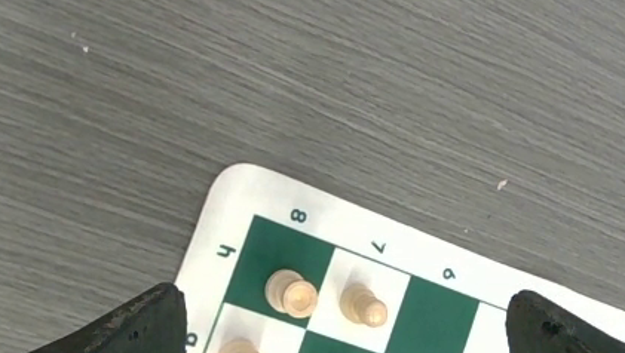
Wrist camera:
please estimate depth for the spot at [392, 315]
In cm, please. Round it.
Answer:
About 28 cm
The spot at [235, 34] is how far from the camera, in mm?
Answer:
About 265 mm
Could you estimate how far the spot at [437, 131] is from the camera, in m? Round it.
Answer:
About 0.29 m
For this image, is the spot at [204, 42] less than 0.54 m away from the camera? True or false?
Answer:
True
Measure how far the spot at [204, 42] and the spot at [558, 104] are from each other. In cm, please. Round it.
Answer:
About 17 cm
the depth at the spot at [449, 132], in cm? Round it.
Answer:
About 29 cm
